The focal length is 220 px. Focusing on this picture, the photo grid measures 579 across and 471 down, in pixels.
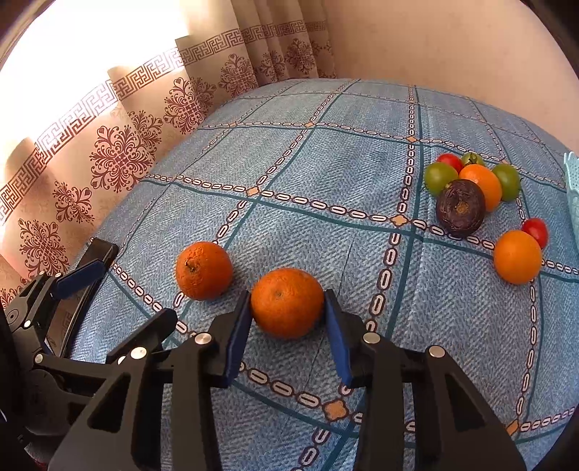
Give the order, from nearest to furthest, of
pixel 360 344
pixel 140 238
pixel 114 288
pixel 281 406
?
pixel 360 344
pixel 281 406
pixel 114 288
pixel 140 238

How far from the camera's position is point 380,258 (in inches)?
5.25

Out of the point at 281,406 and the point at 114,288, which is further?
the point at 114,288

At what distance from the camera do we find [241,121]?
0.307 metres

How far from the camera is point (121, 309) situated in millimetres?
151

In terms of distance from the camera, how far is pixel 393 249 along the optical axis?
0.134m

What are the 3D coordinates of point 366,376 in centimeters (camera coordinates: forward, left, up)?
(6.3, -2.7, -4.7)

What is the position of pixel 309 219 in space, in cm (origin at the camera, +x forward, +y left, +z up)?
(16.6, -1.7, 1.5)

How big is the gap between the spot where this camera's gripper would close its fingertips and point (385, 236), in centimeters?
7.8

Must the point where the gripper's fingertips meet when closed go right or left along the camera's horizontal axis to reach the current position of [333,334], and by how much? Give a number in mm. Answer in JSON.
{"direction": "right", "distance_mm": 20}

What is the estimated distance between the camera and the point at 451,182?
0.123 m

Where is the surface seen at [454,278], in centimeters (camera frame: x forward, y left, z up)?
(11.2, -10.7, -2.5)

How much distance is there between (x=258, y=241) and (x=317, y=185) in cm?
6.9

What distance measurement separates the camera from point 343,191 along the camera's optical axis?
17.8cm

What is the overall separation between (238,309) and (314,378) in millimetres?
56

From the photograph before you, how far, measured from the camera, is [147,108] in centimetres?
34.9

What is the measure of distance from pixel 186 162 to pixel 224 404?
0.930 ft

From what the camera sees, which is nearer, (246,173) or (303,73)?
(246,173)

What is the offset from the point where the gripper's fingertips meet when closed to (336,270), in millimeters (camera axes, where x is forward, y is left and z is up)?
(8, -30, 16)

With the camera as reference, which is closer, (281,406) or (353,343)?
(353,343)

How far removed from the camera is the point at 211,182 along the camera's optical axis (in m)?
0.227

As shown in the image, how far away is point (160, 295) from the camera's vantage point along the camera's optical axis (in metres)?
0.154

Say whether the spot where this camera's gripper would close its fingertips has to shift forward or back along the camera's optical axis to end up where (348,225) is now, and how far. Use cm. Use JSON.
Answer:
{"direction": "forward", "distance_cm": 2.7}

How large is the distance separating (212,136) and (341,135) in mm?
193

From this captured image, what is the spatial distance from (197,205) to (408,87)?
44.2cm

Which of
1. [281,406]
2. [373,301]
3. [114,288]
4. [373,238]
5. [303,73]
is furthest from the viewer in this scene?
[303,73]

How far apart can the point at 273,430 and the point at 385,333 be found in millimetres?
83
